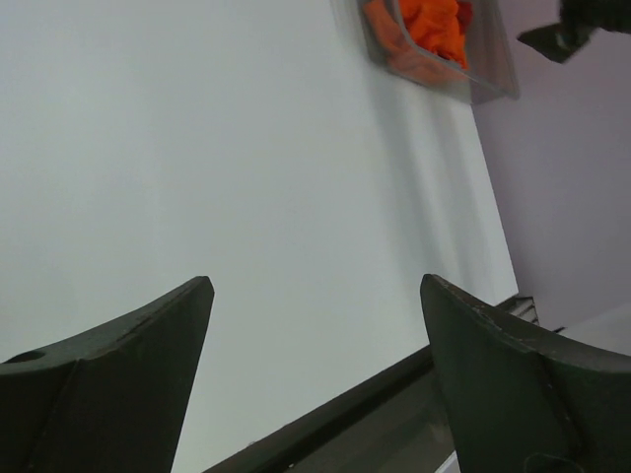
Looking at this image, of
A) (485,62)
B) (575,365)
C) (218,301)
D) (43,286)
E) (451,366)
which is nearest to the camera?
(575,365)

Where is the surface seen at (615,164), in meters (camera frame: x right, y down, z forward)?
(0.557, -0.142, 0.716)

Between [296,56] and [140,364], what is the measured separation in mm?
476

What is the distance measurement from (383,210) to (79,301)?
38.6cm

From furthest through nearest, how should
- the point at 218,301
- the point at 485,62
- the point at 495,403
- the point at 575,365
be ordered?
the point at 485,62 > the point at 218,301 > the point at 495,403 > the point at 575,365

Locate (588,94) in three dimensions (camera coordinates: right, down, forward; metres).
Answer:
(0.518, -0.280, 0.734)

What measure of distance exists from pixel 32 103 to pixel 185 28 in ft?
0.562

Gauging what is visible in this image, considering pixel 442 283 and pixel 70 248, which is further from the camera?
pixel 70 248

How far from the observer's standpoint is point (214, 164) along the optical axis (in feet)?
1.232

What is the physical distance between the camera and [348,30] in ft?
1.886

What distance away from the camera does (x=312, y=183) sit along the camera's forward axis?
46.1cm

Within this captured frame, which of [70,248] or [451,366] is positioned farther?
[70,248]

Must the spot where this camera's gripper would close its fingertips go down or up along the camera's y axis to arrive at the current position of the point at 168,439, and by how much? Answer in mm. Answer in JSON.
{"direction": "down", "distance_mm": 38}

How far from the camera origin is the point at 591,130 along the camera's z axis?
0.736 meters

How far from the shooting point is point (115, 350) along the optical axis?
0.079m

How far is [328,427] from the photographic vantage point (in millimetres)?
411

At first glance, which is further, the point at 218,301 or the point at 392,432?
the point at 392,432

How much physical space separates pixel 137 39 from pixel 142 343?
1.154 ft

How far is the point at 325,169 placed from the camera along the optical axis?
48.2 centimetres

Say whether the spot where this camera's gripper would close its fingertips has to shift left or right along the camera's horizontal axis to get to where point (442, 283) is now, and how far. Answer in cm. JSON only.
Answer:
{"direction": "right", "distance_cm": 4.4}

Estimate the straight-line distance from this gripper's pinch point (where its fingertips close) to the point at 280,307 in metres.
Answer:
0.255

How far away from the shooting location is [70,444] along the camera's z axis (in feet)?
0.220

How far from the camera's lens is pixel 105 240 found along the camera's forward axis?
0.297m

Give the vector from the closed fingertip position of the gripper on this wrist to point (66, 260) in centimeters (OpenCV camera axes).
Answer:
(-18.2, -0.2, 12.8)

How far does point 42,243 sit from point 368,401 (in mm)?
371

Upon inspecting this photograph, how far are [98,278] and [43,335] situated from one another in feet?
0.166

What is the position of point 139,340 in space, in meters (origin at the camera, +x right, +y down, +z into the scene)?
(-0.041, 0.023, 0.088)
